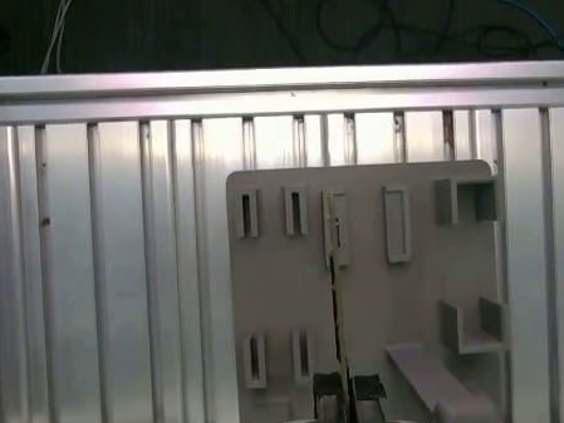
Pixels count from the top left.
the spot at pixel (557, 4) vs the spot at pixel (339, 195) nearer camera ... the spot at pixel (339, 195)
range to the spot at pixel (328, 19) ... 121.8 cm
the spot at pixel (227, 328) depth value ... 39.4 cm
